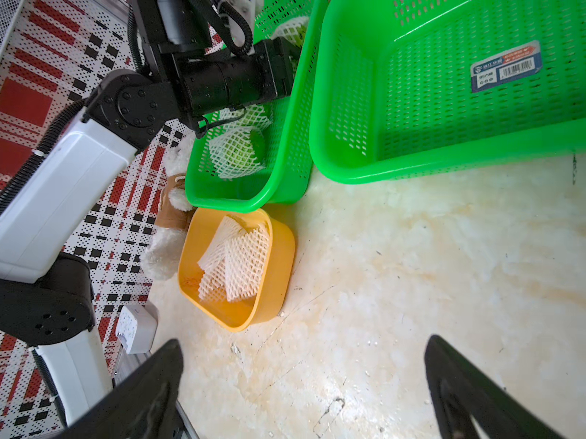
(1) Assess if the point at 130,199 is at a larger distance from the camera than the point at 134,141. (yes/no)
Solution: Yes
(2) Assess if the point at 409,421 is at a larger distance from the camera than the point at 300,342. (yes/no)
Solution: No
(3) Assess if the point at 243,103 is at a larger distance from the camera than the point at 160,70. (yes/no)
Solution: Yes
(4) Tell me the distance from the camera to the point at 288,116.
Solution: 307 mm
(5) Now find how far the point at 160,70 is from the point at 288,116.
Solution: 144 mm
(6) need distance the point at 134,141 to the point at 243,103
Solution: 141 mm
